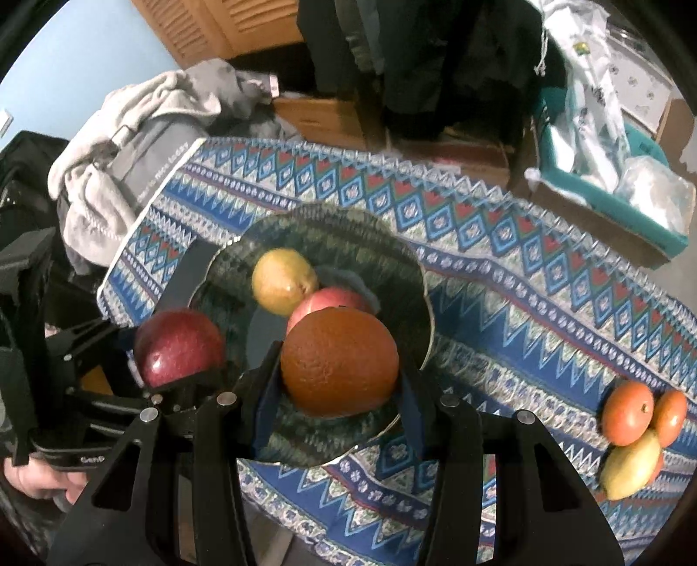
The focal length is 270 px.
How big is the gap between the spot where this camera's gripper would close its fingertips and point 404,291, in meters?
0.096

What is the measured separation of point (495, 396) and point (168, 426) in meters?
0.215

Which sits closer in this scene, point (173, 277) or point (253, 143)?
point (173, 277)

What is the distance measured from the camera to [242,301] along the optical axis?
29.0cm

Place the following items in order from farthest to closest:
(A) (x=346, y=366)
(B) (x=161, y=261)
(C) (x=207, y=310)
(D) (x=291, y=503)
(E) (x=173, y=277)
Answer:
(B) (x=161, y=261), (E) (x=173, y=277), (C) (x=207, y=310), (D) (x=291, y=503), (A) (x=346, y=366)

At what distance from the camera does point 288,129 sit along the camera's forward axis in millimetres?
786

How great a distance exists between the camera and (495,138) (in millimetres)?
540

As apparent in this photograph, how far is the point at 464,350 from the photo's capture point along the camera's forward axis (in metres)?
0.188

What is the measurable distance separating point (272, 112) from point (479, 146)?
0.657 meters

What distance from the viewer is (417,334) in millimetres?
182

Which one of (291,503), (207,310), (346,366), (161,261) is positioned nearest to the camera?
(346,366)

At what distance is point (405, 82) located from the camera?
0.345 m

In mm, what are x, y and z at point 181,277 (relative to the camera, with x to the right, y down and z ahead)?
(-217, -5, 331)

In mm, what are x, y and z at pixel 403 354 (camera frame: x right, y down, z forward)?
(27, 30, 105)

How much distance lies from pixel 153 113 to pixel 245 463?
589 mm

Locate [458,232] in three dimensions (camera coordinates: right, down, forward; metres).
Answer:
(0.119, -0.049, 0.244)

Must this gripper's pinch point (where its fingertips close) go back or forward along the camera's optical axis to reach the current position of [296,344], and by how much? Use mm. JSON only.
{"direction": "back", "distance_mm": 31}

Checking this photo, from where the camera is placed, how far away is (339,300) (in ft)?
0.640

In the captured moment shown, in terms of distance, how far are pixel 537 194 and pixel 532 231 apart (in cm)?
19.5

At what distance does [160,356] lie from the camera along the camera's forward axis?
0.429 ft

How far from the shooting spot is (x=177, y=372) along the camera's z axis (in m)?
0.133

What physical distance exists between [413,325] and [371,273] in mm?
69

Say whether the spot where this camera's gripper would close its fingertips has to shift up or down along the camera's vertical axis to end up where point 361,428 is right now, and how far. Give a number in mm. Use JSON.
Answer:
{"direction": "down", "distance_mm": 67}

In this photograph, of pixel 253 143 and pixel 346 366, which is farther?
pixel 253 143

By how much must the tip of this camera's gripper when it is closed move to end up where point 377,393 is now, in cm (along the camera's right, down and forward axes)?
(1.4, 0.5, -3.6)

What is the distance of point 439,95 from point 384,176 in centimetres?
26.4

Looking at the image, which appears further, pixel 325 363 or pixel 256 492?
pixel 256 492
